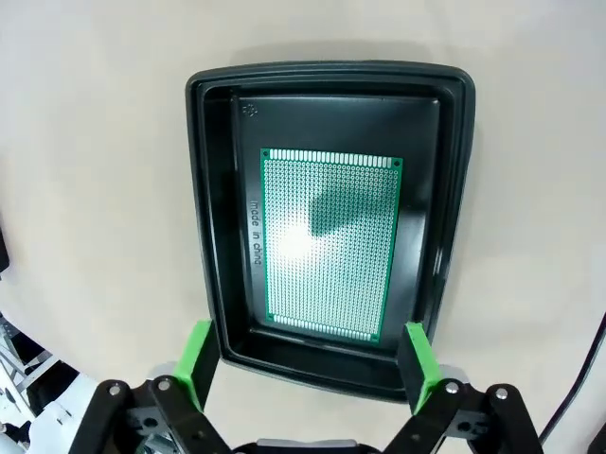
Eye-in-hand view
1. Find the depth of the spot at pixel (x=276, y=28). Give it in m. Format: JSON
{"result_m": 0.164}
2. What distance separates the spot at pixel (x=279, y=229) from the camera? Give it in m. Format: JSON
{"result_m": 0.209}
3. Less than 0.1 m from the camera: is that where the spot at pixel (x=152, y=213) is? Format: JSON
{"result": false}
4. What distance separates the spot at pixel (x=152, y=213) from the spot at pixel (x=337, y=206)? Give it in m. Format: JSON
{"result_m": 0.141}
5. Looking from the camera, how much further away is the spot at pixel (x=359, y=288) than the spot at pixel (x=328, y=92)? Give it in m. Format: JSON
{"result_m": 0.041}
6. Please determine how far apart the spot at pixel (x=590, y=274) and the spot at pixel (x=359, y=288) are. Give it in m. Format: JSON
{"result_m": 0.154}
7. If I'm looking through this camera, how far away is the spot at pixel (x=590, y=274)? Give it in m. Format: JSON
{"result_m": 0.156}
